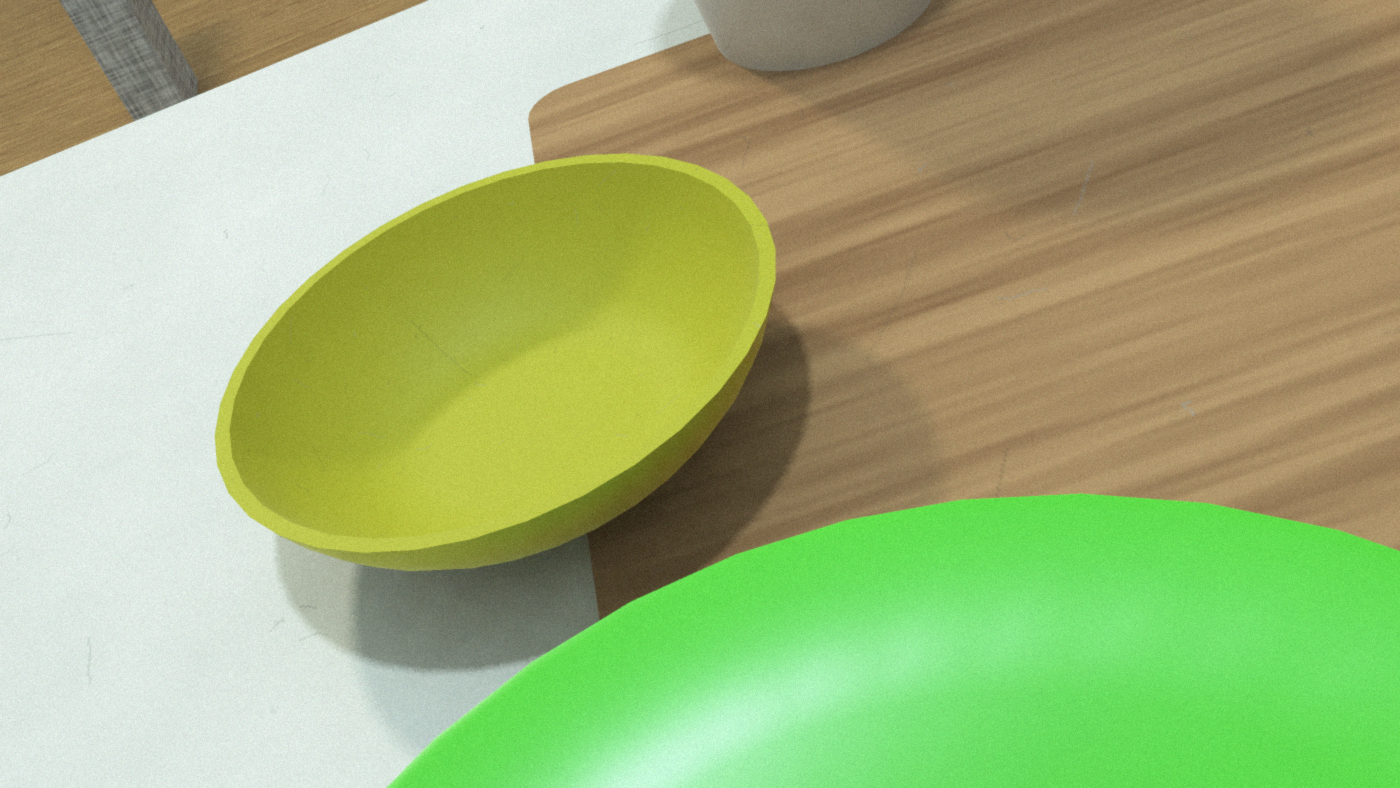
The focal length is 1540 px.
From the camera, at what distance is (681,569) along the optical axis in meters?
0.27

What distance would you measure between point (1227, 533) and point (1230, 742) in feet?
0.10

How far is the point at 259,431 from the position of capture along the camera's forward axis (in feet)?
0.96

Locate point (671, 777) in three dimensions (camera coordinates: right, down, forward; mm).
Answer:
(-4, 55, 219)

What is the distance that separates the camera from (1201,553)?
21.2 centimetres

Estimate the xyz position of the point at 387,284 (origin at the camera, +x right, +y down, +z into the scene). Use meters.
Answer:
(-0.066, -0.023, 0.323)

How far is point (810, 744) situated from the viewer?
0.22 metres

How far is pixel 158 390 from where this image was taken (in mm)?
361

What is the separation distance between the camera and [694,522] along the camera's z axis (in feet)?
0.90

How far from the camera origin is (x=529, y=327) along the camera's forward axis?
0.32m

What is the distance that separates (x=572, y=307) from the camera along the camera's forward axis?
0.32 metres

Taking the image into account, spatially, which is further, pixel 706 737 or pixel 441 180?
pixel 441 180

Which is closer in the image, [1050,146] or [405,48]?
[1050,146]

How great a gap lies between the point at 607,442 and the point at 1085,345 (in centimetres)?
9.0

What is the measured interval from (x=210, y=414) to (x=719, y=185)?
0.435ft

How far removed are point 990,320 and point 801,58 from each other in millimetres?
116

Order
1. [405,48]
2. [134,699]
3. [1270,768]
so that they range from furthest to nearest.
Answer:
[405,48], [134,699], [1270,768]

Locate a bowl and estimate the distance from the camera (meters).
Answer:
(501, 364), 0.319 meters
